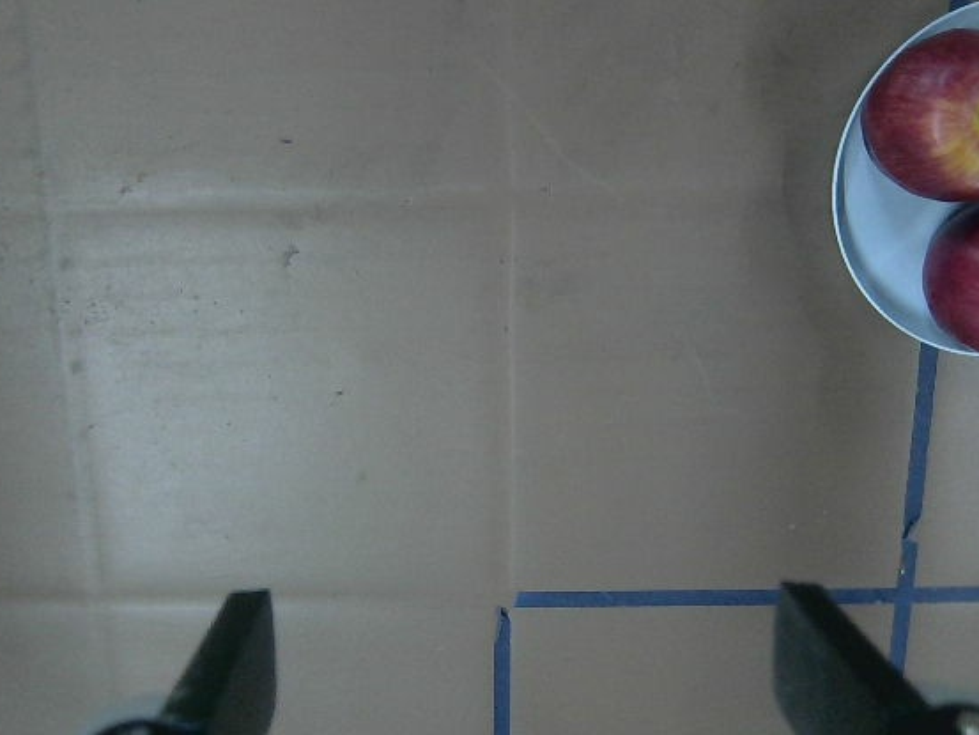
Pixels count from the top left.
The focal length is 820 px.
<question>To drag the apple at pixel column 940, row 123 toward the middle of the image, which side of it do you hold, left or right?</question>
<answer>Left</answer>
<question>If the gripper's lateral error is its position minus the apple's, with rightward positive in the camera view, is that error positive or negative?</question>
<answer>Negative</answer>
